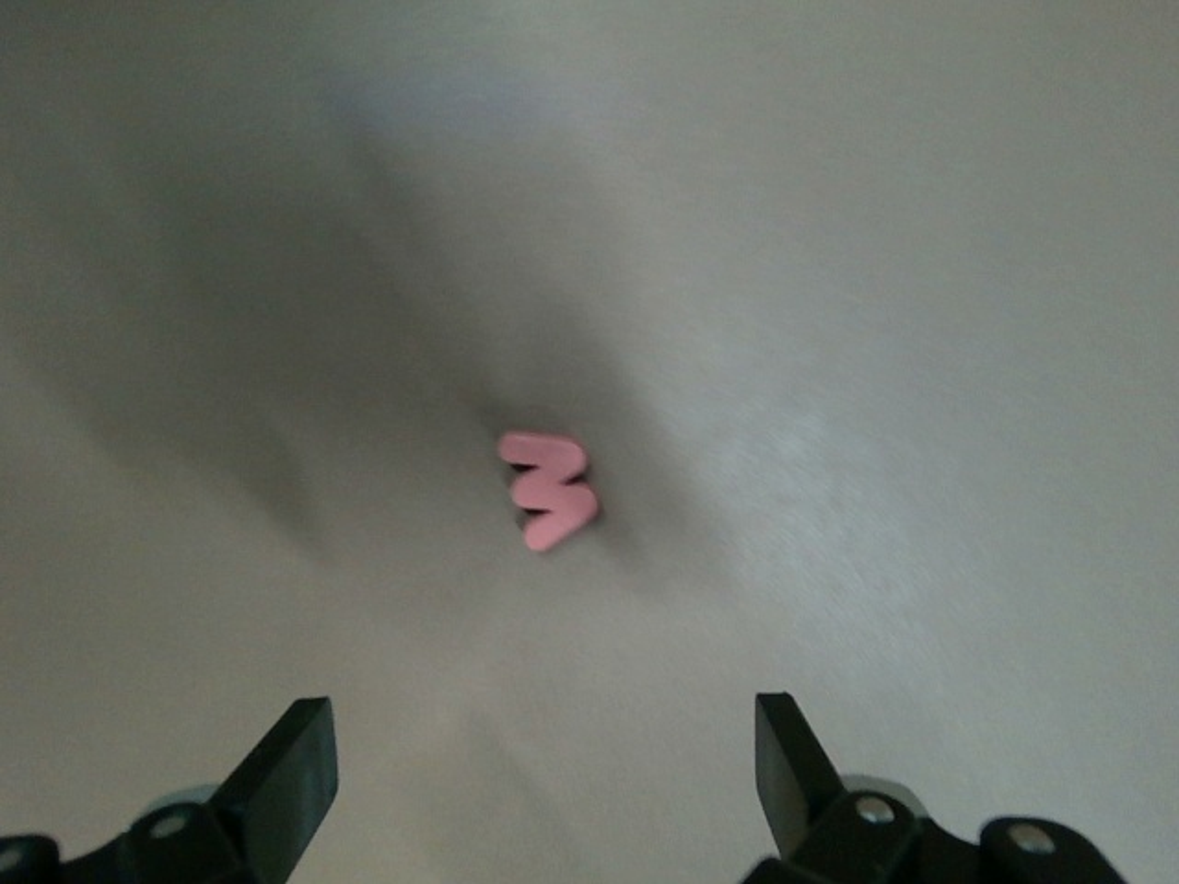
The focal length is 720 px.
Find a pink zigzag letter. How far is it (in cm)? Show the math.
Pixel: (559, 459)
Endpoints: (537, 434), (567, 536)
Apparent span = sqrt((567 - 537)^2 + (536 - 434)^2) = 106 px
Real span: about 3.2 cm
Depth = focal length * real span / apparent span = 720 * 3.2 / 106 = 21.7 cm
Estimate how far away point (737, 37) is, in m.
0.197
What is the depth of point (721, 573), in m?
0.223
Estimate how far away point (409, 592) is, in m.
0.224
